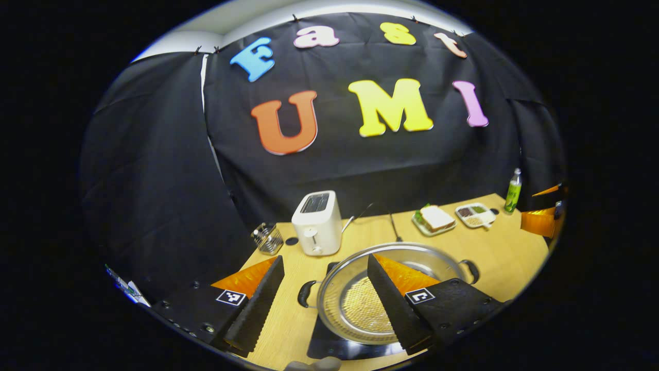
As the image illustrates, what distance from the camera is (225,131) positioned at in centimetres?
63.1

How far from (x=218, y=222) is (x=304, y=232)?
0.47 meters

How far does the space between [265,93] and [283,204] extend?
589 millimetres

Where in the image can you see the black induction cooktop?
[329, 342]

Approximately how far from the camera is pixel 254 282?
0.09 metres

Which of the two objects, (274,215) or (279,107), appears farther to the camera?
(274,215)

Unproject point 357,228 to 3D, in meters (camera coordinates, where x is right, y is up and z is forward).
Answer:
(0.111, -0.172, 0.594)

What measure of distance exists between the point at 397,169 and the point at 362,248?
39.3 cm

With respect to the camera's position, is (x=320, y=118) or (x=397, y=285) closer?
(x=397, y=285)

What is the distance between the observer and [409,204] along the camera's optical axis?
69.3cm

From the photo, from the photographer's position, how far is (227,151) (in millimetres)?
657

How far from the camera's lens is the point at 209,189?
23.22 inches

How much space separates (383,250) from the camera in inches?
12.77

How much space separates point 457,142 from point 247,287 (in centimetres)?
88.8

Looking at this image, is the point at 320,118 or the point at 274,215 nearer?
the point at 320,118

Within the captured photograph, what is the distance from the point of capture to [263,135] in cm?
63.7

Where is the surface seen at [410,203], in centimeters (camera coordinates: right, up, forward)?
(38.1, -8.3, 69.3)

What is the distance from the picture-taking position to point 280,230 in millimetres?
648
